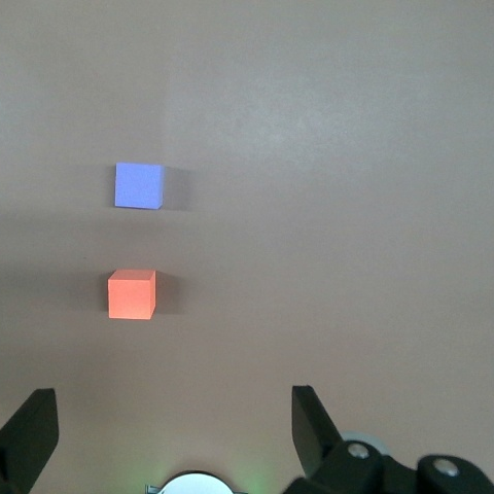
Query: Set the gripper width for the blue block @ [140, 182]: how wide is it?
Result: 6.6 centimeters.
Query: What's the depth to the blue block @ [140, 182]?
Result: 54.8 centimeters.
